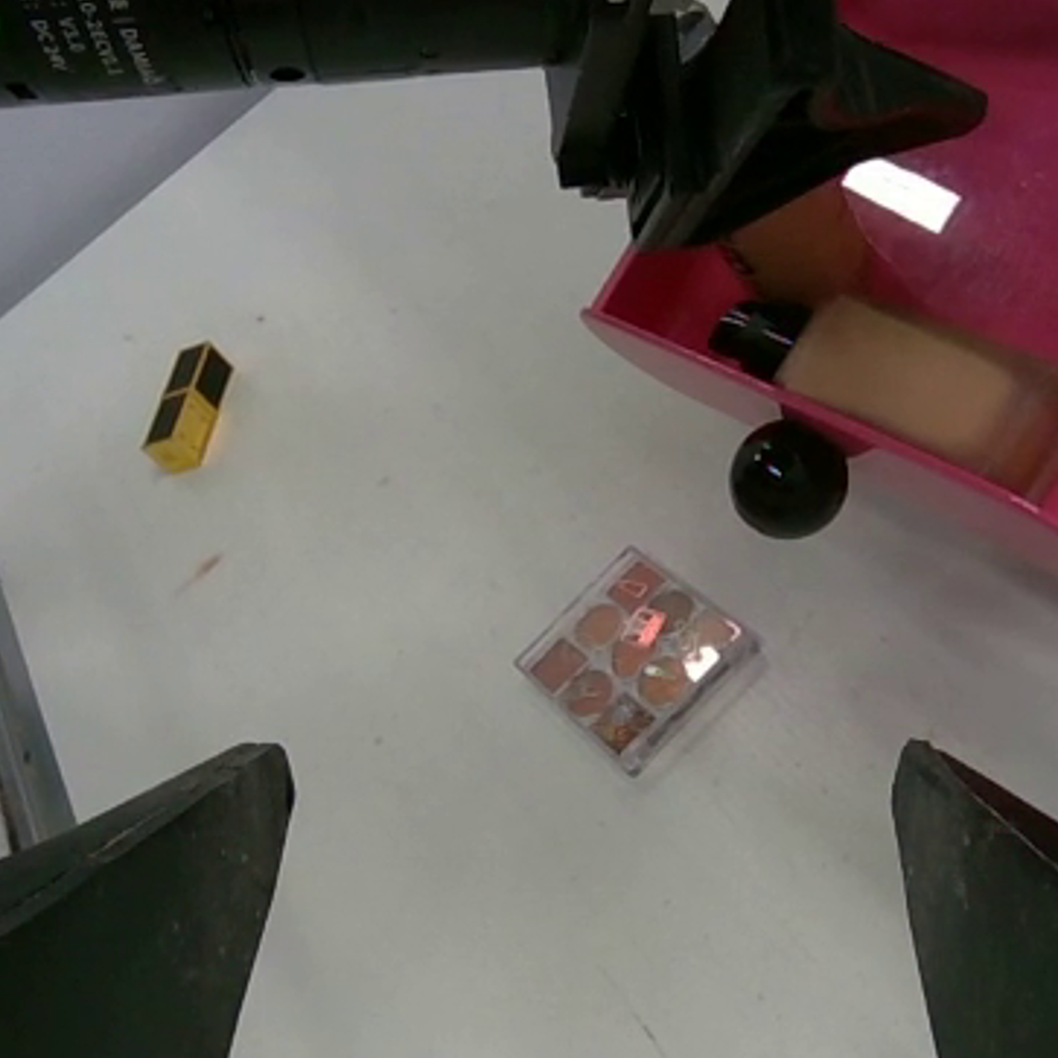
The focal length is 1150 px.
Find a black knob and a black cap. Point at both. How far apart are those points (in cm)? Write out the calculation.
Black knob: at (791, 476), depth ~ 28.6 cm
Black cap: at (759, 330), depth ~ 30.6 cm
Offset across the image ~ 4.3 cm
Depth offset = 30.6 - 28.6 = 2.0 cm
Total distance = sqrt(offset across the image**2 + depth offset**2) = sqrt(4.3**2 + 2.0**2) = 4.7 cm
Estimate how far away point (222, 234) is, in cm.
75.0
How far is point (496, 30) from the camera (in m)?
0.202
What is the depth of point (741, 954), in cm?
35.1
